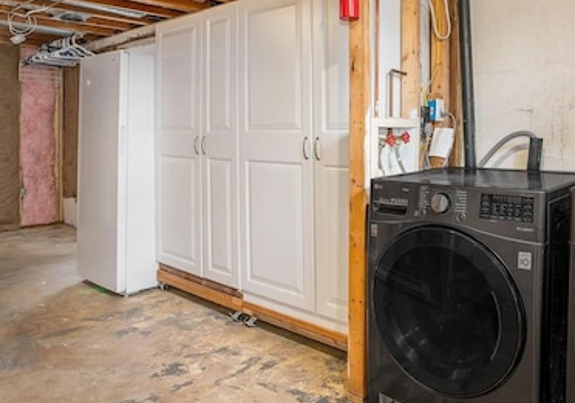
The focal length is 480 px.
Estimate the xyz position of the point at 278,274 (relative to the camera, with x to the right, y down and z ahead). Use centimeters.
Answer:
(-4, 39, 275)

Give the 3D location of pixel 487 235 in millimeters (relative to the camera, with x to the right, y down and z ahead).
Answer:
(631, 107, 1470)

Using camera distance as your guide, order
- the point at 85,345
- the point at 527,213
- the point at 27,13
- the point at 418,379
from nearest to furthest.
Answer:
the point at 527,213 → the point at 418,379 → the point at 85,345 → the point at 27,13

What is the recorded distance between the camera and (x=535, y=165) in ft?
6.41

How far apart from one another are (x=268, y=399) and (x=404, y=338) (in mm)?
700

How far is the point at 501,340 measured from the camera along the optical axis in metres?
1.48

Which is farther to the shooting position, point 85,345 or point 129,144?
point 129,144

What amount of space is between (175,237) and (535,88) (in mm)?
2516

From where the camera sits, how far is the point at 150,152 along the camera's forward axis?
3603 mm

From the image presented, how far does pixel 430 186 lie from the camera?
1610mm

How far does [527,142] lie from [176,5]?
286cm

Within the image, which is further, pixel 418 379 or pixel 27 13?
pixel 27 13

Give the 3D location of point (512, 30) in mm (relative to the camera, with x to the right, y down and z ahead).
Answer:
(1052, -801, 2085)

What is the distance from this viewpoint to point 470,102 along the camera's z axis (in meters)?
2.16

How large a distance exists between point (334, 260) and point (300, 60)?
1042 millimetres

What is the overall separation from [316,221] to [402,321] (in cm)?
85

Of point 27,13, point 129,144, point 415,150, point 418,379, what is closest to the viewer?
point 418,379

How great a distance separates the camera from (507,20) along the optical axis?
2.10m

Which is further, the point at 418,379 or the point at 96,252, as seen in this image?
the point at 96,252

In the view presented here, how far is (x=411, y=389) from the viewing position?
69.2 inches

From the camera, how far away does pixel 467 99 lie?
2.16 m

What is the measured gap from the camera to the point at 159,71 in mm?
3526

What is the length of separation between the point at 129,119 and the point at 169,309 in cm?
132
